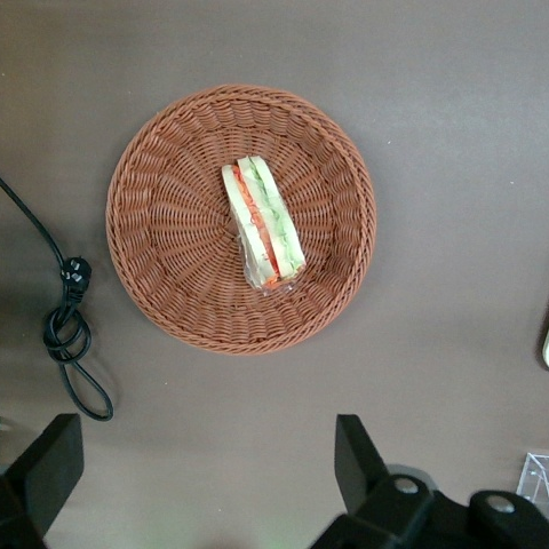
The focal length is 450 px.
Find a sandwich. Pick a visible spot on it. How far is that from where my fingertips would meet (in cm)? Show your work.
Where the fingertips would meet: at (212, 422), depth ≈ 16.3 cm
Sandwich: at (269, 237), depth ≈ 43.1 cm
Forward = object depth − fingertip depth = 43.1 − 16.3 = 26.8 cm
Right of the fingertips ≈ 3.5 cm
Down from the fingertips ≈ -9.4 cm
Straight-line distance = √(forward² + right² + down²) = √(26.8² + 3.5² + (-9.4)²) = 28.6 cm
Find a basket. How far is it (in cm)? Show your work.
Location: (172, 233)
Edge pixels: (106, 219), (374, 219)
Span in pixels = 374 − 106 = 268 px
True span ≈ 28.9 cm
Depth = focal length × true span ÷ span in pixels = 450 × 28.9 ÷ 268 = 48.5 cm
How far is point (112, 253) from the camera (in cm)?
49.4
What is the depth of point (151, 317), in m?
0.510
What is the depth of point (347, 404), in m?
0.589
